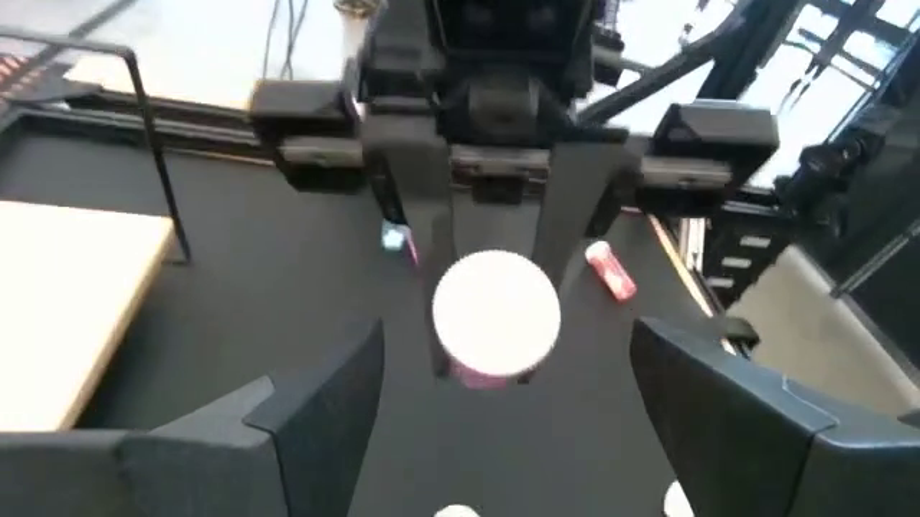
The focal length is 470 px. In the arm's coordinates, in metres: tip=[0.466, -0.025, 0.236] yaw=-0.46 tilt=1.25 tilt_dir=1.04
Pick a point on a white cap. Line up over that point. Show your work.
White cap: at (496, 308)
Spot straight below the gripper: (506, 344)
Error right in the image: about -0.005 m
Error up in the image: about -0.003 m
Image right, in the arm's axes = (cos(yaw), sin(yaw)) = (cos(-0.46), sin(-0.46)) = (0.896, -0.444)
Image up, in the arm's axes = (-sin(yaw), cos(yaw)) = (0.444, 0.896)
Move = error right * image right + error up * image up = -0.005 * (0.896, -0.444) + (-0.003) * (0.444, 0.896) = (-0.006, 0.000) m
Target = tip + move = (0.466, -0.025) + (-0.006, 0.000) = (0.460, -0.025) m
Distance to move = sqrt((-0.006)^2 + 0.000^2) = 0.006 m
Lined up before moving (within 0.02 m)? 0.006 < 0.02, so yes
